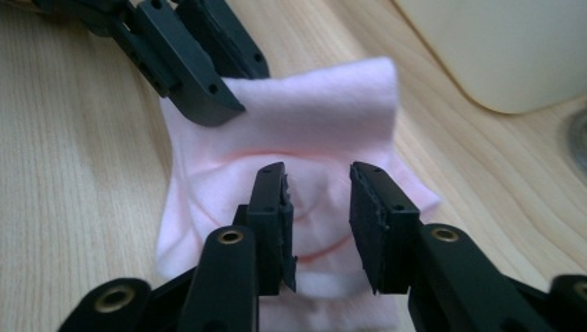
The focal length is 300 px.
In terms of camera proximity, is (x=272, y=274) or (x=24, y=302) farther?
(x=24, y=302)

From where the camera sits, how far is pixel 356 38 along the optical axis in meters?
0.182

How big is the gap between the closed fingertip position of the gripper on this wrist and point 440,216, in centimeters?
6.3

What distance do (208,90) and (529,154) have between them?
0.532 feet

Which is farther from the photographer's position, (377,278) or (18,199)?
(18,199)

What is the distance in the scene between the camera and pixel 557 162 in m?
0.154

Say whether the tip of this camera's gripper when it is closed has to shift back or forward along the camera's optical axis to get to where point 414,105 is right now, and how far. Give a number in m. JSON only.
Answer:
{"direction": "forward", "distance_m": 0.050}

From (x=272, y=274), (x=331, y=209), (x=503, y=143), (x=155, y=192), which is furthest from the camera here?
(x=503, y=143)

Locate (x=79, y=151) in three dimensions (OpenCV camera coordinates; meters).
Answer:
(-0.094, -0.006, 0.132)

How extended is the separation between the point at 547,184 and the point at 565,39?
6.8 centimetres

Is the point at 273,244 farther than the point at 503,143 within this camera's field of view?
No

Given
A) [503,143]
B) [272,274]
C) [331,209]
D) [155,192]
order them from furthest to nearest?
1. [503,143]
2. [155,192]
3. [331,209]
4. [272,274]

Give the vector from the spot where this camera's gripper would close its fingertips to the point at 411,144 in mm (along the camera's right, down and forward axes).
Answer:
(51, -17, 38)

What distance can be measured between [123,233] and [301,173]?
0.075m

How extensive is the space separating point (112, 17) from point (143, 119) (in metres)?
0.067

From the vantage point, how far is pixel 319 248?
0.100 m

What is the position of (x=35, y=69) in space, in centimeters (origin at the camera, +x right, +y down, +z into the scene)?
(-13.0, -4.8, 15.0)

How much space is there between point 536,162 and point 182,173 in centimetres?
17.3

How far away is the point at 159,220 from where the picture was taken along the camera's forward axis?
122mm

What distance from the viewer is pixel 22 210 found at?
0.118 metres

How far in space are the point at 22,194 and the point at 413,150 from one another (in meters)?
0.173

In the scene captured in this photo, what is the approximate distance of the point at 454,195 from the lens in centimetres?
13.9

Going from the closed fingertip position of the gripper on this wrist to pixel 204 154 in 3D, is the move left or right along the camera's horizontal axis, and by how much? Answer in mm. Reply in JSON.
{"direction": "left", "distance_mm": 45}

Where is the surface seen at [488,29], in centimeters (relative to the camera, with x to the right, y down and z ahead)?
(9.1, -6.4, 14.0)

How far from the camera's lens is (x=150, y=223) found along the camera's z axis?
0.121 metres

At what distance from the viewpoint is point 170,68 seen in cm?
9.0

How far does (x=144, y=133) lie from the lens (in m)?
0.139
